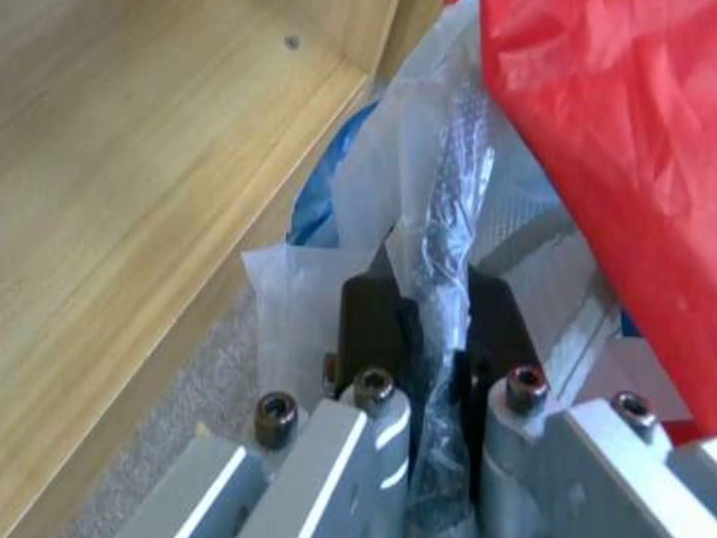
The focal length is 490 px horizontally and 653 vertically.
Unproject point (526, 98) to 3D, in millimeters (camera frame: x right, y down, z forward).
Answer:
(35, -27, 102)

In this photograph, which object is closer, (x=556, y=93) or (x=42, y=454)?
(x=556, y=93)

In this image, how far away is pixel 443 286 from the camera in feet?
0.363

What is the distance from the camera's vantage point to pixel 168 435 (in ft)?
1.351

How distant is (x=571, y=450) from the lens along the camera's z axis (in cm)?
7.8

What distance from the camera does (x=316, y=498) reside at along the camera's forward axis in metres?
0.071

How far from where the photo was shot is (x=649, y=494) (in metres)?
0.065

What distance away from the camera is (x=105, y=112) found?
39.3 centimetres

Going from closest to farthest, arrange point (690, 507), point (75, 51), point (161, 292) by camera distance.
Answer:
point (690, 507) < point (161, 292) < point (75, 51)

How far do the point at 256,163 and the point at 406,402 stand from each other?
1.139 ft

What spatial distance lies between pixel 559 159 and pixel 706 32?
31 millimetres

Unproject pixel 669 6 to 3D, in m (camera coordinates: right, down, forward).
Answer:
(0.061, -0.038, 0.093)

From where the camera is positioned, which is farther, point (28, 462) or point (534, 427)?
point (28, 462)

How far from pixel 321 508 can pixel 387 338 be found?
0.039m

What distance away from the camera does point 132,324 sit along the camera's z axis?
346 millimetres

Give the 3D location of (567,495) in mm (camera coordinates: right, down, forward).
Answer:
(35, 28, 80)

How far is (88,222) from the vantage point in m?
0.361

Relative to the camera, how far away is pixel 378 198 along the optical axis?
14.2 cm

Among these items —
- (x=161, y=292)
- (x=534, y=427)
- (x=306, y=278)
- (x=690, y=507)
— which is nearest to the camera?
(x=690, y=507)

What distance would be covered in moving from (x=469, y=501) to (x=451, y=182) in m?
0.054

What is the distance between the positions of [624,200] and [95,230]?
0.361 metres

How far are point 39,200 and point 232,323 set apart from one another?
0.550ft
